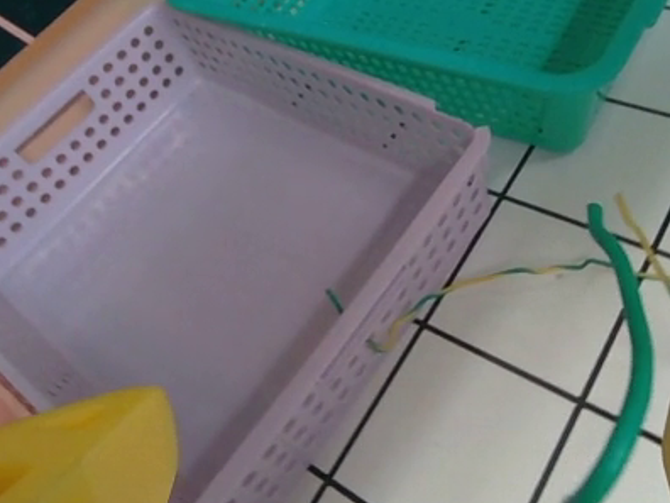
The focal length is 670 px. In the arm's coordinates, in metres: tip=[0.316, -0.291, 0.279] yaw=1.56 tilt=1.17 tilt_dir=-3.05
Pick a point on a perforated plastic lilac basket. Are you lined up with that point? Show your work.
Perforated plastic lilac basket: at (159, 239)
Spot straight below the gripper: below the image
Gap right in the image ≈ -0.256 m
Gap up in the image ≈ 0.243 m
Image right, in the arm's axes = (cos(yaw), sin(yaw)) = (cos(1.56), sin(1.56)) = (0.011, 1.000)
Image up, in the arm's axes = (-sin(yaw), cos(yaw)) = (-1.000, 0.011)
Move = gap right · image right + gap up · image up = -0.256 · (0.011, 1.000) + 0.243 · (-1.000, 0.011) = (-0.246, -0.253) m
Target = tip + move = (0.316, -0.291) + (-0.246, -0.253) = (0.070, -0.544) m
Distance to move = √((-0.246)² + (-0.253)²) = 0.353 m
Lined up (within 0.02 m)? 0.353 ≥ 0.02, so no
